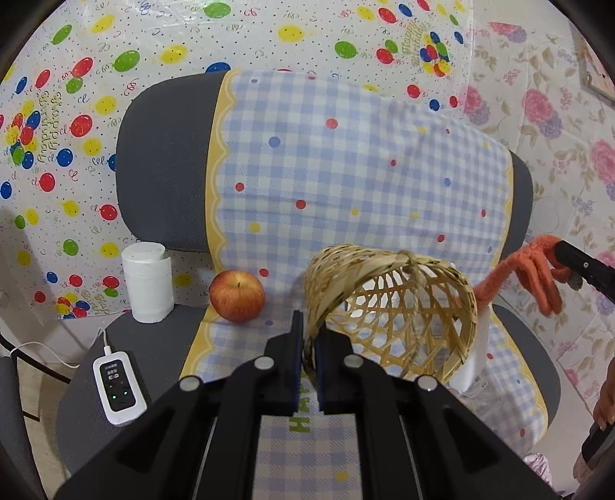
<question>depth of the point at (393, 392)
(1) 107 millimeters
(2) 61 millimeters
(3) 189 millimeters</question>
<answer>(2)</answer>
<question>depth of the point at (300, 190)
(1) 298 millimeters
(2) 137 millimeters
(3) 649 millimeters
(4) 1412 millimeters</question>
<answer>(1)</answer>
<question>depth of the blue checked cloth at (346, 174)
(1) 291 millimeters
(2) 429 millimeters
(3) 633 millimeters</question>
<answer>(1)</answer>
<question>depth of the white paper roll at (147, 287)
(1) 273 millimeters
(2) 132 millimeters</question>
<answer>(1)</answer>
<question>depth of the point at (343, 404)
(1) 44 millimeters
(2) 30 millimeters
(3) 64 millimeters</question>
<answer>(3)</answer>
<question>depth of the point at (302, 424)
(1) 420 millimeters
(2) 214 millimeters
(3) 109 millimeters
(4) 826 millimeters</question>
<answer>(2)</answer>
